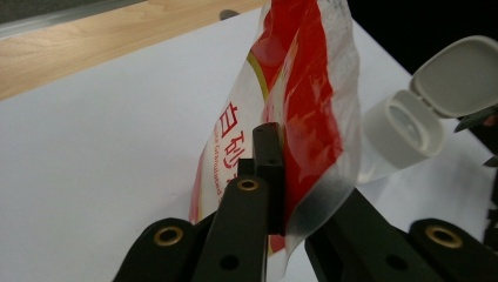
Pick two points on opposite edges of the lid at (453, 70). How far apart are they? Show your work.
True span ≈ 8.1 cm
Endpoints: (453, 42), (453, 116)
Apparent span = 116 − 42 = 74 px
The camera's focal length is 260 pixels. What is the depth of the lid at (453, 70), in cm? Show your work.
Depth = focal length × true span / apparent span = 260 × 8.1 / 74 = 28.5 cm
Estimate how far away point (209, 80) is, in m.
0.321
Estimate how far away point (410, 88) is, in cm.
30.2
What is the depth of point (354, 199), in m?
0.069
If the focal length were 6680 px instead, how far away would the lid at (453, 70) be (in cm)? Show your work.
Depth = focal length × true span / apparent span = 6680 × 8.1 / 74 = 731.2 cm
